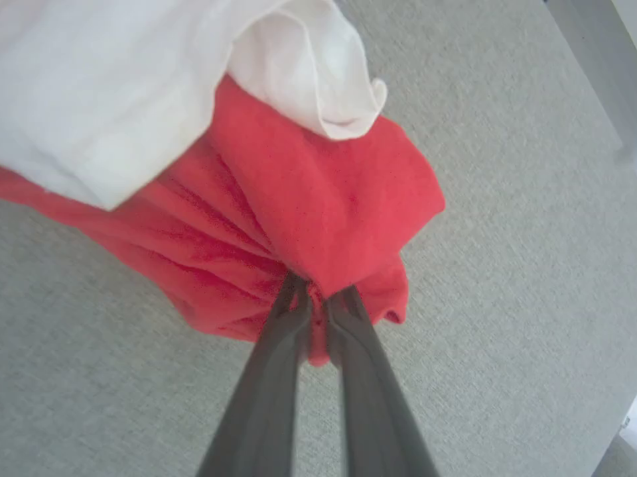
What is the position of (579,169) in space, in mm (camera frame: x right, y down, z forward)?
(179, -47, 226)

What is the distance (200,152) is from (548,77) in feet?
0.753

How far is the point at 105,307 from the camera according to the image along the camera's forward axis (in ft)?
0.394

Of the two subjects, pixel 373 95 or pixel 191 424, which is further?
pixel 191 424

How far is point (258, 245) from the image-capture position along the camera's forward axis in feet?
0.338

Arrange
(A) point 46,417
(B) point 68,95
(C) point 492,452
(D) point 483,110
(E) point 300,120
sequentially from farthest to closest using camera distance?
1. (C) point 492,452
2. (D) point 483,110
3. (A) point 46,417
4. (E) point 300,120
5. (B) point 68,95

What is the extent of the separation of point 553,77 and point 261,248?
230 millimetres

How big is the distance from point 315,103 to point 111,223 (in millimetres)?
70

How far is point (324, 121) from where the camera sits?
0.311ft

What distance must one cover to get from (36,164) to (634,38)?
1053 millimetres

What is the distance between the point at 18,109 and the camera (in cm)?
7.0

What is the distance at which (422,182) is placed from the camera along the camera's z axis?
11.0cm

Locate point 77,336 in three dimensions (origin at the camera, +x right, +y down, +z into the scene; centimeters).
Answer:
(-9.1, 3.7, 11.8)

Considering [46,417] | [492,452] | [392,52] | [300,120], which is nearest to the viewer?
[300,120]

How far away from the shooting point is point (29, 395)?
116 millimetres

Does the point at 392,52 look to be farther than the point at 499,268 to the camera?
No

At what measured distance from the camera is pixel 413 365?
173 mm

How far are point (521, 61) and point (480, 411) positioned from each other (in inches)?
8.38

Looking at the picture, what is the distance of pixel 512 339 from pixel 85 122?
0.767ft

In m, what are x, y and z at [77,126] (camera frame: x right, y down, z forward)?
(-0.057, -0.027, 0.074)

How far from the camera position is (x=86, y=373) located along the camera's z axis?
12.1 centimetres

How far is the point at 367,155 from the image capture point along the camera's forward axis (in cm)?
10.4

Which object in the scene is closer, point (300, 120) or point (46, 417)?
point (300, 120)
